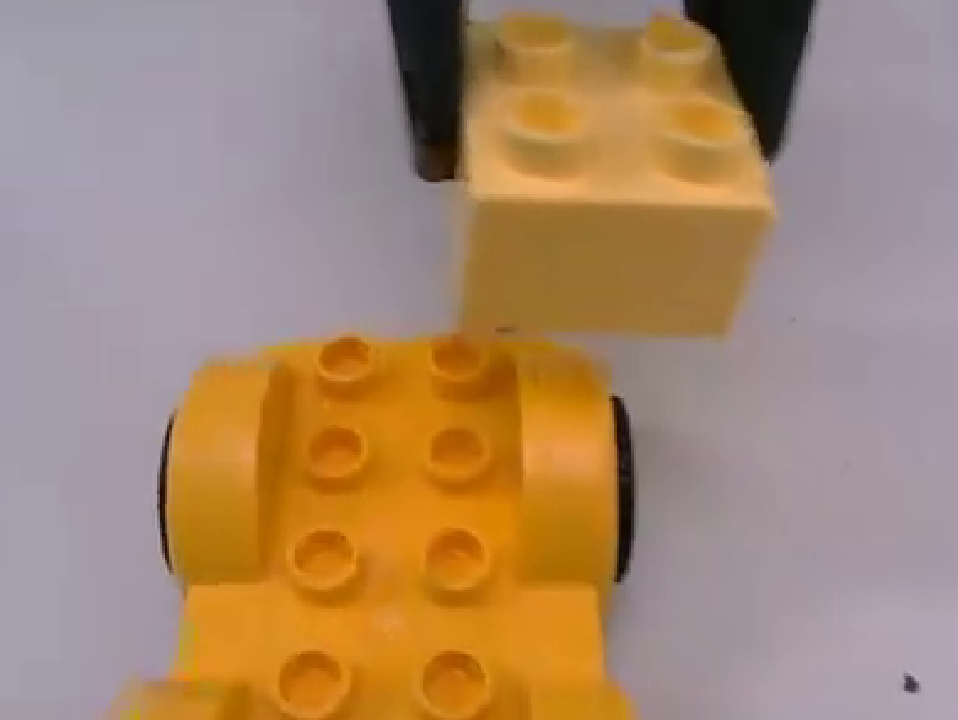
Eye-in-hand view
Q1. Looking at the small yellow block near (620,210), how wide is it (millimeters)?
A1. Somewhere near 31 mm.

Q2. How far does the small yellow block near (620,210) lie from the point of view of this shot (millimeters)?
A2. The small yellow block near (620,210) sits about 96 mm away.

